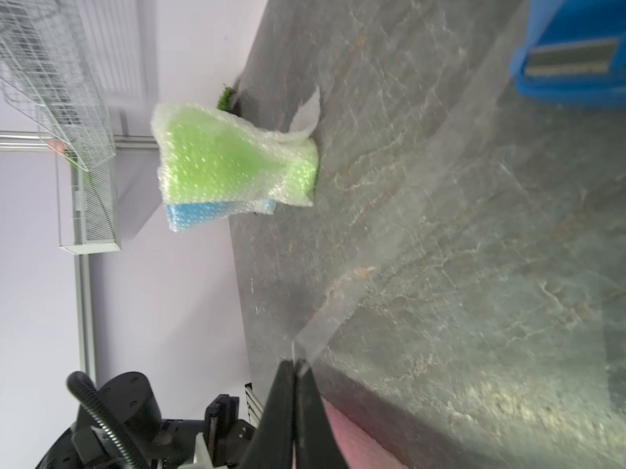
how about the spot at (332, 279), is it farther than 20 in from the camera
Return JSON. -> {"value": false}
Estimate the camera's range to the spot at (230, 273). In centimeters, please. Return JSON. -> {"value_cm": 80.9}
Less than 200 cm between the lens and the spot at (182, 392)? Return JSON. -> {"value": true}
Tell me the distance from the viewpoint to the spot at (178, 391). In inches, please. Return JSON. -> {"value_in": 27.5}
